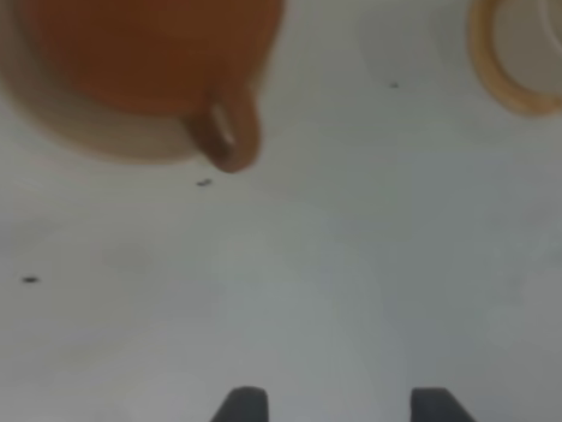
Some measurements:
Q1. Tell me the distance from the viewpoint to the point at (247, 225). (Unit: millimetres)
A1. 279 mm

Q2. distance from camera to the point at (297, 229)? (Unit: millimetres)
A2. 286 mm

Q3. How distant is the point at (306, 256) from the point at (297, 229)? (Unit: millimetres)
A3. 12 mm

Q4. Can you tell if the point at (51, 373) is closer to the camera than the point at (306, 256)?
A4. Yes

Q5. How far does the camera sit from the point at (31, 374)? (Unit: millimetres)
A5. 246 mm

